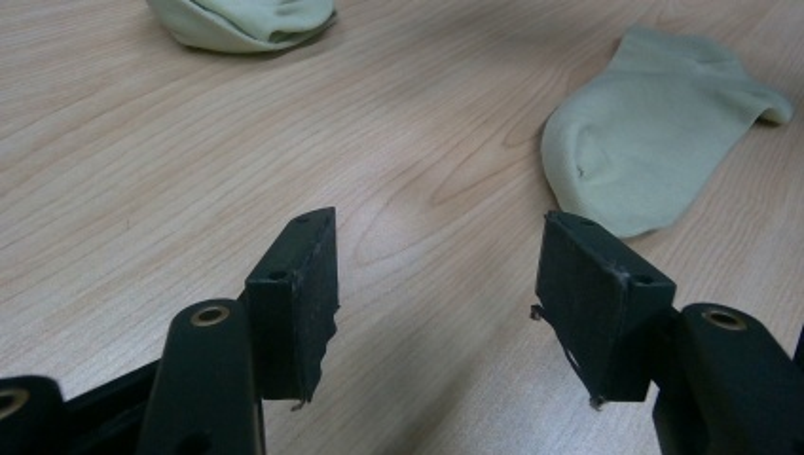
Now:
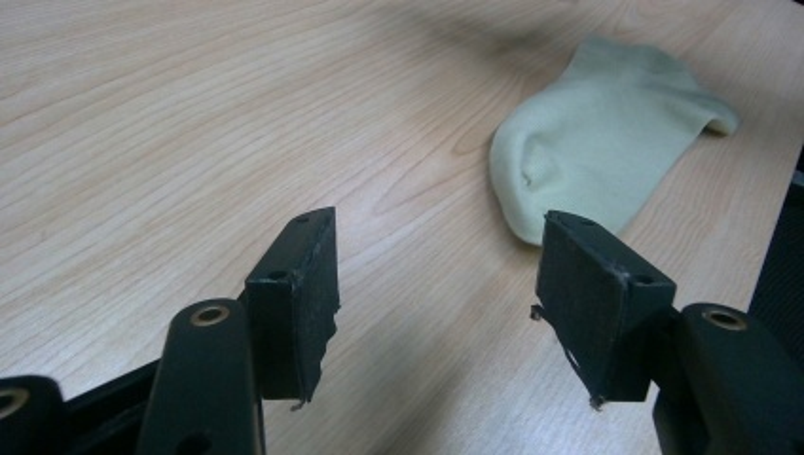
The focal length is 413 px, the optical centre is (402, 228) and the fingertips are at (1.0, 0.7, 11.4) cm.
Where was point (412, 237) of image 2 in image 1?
[470, 227]
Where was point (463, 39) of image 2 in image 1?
[506, 34]
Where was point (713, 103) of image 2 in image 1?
[766, 92]
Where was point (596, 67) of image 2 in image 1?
[642, 57]
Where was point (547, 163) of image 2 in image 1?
[598, 155]
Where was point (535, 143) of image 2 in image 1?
[587, 134]
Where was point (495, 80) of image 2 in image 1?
[541, 73]
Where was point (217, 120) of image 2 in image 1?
[276, 115]
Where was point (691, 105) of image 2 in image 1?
[742, 95]
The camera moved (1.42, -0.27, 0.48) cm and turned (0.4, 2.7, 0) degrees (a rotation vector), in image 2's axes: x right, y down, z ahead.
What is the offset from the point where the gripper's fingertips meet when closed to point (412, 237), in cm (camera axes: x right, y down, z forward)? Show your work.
Match in image 1: (470, 227)
Lens distortion: small
Without the rotation = (470, 227) rotated by (-0.4, -2.7, 0) degrees = (450, 230)
Parallax in x = 450 − 412 = 38 px
Pixels from centre = 450 − 402 = 48 px
Depth = (focal length × move right − pixels from centre × move ahead) / parallax = (413 × 1.42 − 48 × 0.48) / 38 = (586.46 − 23.04) / 38 = 563.42 / 38 = 14.8 cm
Right of the camera = (x − centre x) × depth / focal length = (412 − 402) × 14.8 / 413 = 0.4 cm
Down from the camera = (y − centre y) × depth / focal length = (237 − 228) × 14.8 / 413 = 0.3 cm
Offset = (right, down, depth) − fingertips = (0.4, 0.3, 14.8) − (1.0, 0.7, 11.4) = (-0.6, -0.4, 3.4) cm
Between the fingers? no
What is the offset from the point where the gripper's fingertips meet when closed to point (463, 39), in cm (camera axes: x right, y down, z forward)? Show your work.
Match in image 1: (506, 34)
Lens distortion: small
Without the rotation = (506, 34) rotated by (-0.4, -2.7, 0) degrees = (485, 40)
Parallax in x = 485 − 463 = 22 px
Pixels from centre = 485 − 402 = 83 px
Depth = (focal length × move right − pixels from centre × move ahead) / parallax = (413 × 1.42 − 83 × 0.48) / 22 = (586.46 − 39.84) / 22 = 546.62 / 22 = 24.8 cm
Right of the camera = (x − centre x) × depth / focal length = (463 − 402) × 24.8 / 413 = 3.7 cm
Down from the camera = (y − centre y) × depth / focal length = (39 − 228) × 24.8 / 413 = -11.3 cm
Offset = (right, down, depth) − fingertips = (3.7, -11.3, 24.8) − (1.0, 0.7, 11.4) = (2.7, -12.0, 13.4) cm
Between the fingers? no
